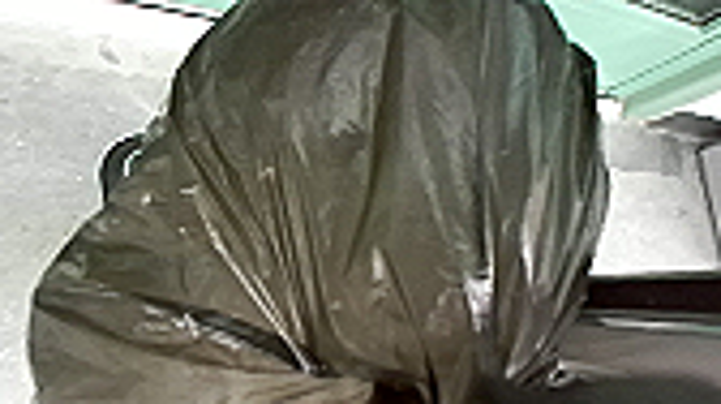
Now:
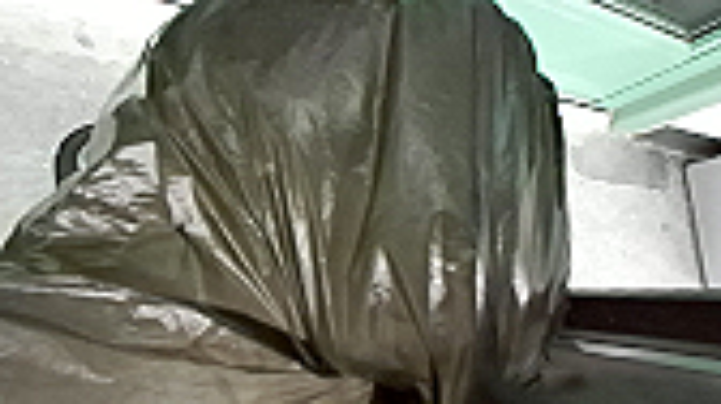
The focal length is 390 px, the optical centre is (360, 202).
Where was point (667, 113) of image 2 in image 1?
[677, 100]
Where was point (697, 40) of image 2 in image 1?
[710, 23]
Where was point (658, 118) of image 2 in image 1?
[669, 104]
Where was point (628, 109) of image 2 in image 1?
[640, 96]
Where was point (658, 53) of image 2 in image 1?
[669, 39]
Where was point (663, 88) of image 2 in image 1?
[671, 75]
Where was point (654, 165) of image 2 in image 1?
[668, 152]
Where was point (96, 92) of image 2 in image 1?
[122, 105]
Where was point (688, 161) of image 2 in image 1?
[703, 145]
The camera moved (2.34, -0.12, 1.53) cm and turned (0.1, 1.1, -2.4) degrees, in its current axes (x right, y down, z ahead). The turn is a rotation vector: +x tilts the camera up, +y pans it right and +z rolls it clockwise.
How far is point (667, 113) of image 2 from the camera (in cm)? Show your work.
In image 1: (677, 100)
Lens distortion: small
Corrected for the turn = (677, 100) rotated by (-0.1, -1.1, 2.4) degrees = (669, 115)
Disparity in x = 669 − 667 = 2 px, too small to triangulate
Estimated depth ≈ 107.2 cm
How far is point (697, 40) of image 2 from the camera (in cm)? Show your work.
In image 1: (710, 23)
Lens distortion: small
Corrected for the turn = (710, 23) rotated by (-0.1, -1.1, 2.4) degrees = (703, 41)
Disparity in x = 703 − 697 = 6 px, too small to triangulate
Estimated depth ≈ 90.0 cm
